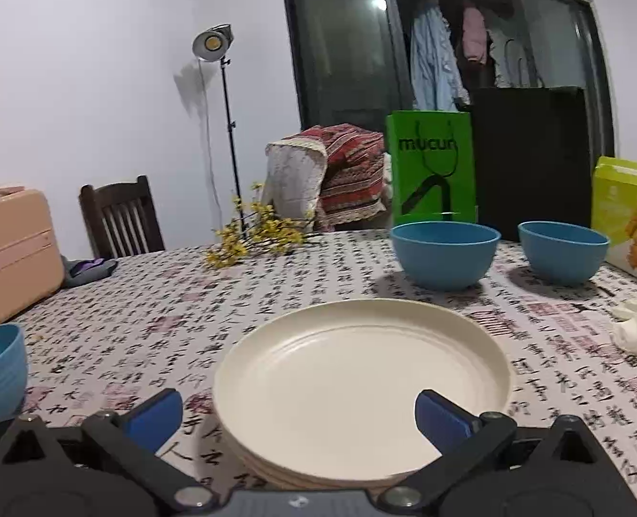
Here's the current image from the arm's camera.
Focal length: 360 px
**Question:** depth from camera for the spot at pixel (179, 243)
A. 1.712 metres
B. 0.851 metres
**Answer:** A

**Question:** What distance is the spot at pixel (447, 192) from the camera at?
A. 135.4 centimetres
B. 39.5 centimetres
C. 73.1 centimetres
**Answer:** C

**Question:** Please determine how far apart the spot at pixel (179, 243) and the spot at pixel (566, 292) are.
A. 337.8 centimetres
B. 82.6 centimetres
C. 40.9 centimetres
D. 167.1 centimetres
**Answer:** D

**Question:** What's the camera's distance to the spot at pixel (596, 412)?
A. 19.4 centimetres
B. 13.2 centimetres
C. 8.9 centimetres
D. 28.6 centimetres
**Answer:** A

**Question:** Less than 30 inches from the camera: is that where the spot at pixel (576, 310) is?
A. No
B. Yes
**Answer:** B

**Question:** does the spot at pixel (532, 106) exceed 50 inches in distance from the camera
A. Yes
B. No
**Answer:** B

